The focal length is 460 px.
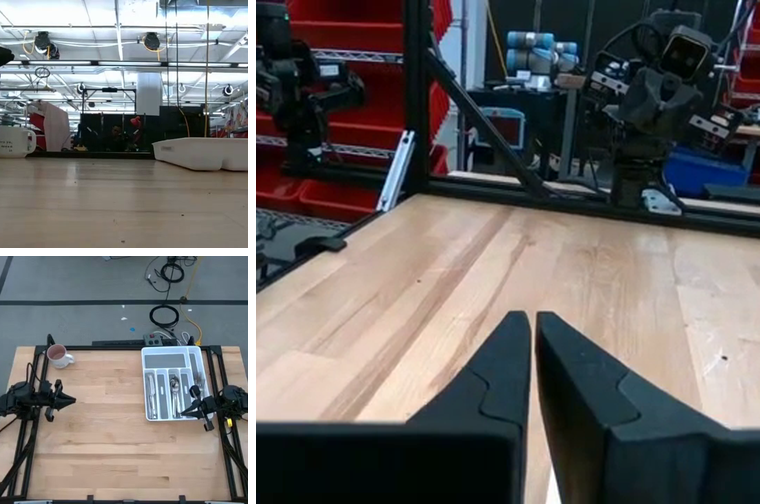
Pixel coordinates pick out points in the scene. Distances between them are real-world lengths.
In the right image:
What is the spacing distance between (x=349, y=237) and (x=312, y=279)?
0.13 metres

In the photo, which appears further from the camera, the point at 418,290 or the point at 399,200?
the point at 399,200

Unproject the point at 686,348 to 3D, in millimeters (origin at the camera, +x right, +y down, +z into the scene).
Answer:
(160, 86, 415)

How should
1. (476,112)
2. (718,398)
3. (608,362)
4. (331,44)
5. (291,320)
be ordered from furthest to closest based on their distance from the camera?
(331,44) > (476,112) > (291,320) > (718,398) > (608,362)

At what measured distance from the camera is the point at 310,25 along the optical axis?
1.66 m

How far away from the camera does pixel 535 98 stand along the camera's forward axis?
8.992ft

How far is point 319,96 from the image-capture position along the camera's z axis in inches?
30.06

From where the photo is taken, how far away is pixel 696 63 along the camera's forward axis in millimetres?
532

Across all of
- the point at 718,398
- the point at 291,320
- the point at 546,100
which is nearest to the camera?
the point at 718,398

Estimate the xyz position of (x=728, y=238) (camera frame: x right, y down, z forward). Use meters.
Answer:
(0.332, -0.020, 0.699)

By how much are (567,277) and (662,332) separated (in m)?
0.13

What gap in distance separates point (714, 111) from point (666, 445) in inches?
22.39

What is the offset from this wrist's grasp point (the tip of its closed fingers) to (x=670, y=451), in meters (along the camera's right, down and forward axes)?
(0.011, 0.001, -0.064)

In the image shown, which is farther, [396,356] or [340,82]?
[340,82]

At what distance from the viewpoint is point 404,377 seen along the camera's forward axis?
34.6 cm

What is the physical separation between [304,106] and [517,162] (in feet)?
1.25

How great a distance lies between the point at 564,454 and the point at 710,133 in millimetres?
542

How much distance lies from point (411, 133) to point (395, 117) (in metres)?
1.11

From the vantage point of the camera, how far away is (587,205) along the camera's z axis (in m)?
0.75

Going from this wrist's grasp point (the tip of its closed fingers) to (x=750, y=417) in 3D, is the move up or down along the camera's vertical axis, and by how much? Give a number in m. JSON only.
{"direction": "down", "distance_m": 0.102}

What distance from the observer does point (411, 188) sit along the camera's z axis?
0.81 metres

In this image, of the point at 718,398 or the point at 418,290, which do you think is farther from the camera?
the point at 418,290

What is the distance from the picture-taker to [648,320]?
455mm

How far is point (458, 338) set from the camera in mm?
400

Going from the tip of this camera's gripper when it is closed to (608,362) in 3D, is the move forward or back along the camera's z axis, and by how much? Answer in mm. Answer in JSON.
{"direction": "back", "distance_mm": 29}

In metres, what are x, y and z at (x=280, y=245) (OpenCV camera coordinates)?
(-1.372, -0.038, 2.655)

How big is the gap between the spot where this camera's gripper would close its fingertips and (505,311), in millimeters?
344
